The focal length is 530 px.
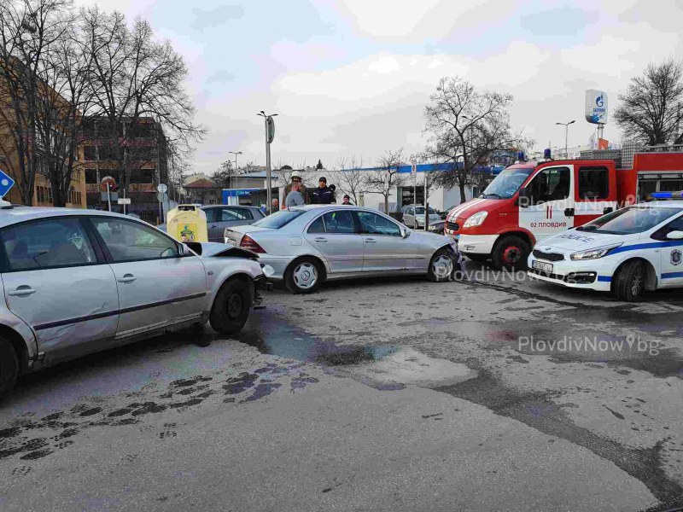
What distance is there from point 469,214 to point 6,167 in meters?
39.6

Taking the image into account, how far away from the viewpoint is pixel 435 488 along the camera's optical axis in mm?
2883

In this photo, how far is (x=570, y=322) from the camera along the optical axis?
22.3ft

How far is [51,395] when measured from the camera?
14.1 ft

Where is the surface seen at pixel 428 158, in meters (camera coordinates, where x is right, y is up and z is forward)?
(5.68, 6.41, 34.47)

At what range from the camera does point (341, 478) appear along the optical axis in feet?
9.81

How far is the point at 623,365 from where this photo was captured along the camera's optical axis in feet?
16.5

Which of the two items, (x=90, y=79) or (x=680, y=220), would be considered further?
(x=90, y=79)

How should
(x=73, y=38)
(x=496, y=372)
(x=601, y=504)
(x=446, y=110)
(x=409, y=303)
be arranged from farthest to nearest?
(x=446, y=110) → (x=73, y=38) → (x=409, y=303) → (x=496, y=372) → (x=601, y=504)

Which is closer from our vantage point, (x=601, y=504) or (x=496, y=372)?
(x=601, y=504)

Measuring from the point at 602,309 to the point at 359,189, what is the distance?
51.4m

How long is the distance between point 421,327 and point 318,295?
260 centimetres

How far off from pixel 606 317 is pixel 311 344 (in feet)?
13.5

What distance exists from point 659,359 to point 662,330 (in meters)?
1.36

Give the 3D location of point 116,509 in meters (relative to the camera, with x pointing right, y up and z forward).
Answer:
(-1.16, -1.30, 2.71)

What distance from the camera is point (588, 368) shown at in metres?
4.95

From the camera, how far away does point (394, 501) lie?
2.77 meters

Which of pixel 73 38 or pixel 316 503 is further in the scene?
pixel 73 38

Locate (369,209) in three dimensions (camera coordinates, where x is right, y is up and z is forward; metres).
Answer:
(0.50, 0.84, 9.49)

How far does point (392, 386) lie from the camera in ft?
14.6

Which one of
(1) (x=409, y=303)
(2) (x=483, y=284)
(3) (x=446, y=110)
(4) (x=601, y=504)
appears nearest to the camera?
(4) (x=601, y=504)

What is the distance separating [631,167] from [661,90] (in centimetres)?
3945

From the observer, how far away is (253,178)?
79.6m
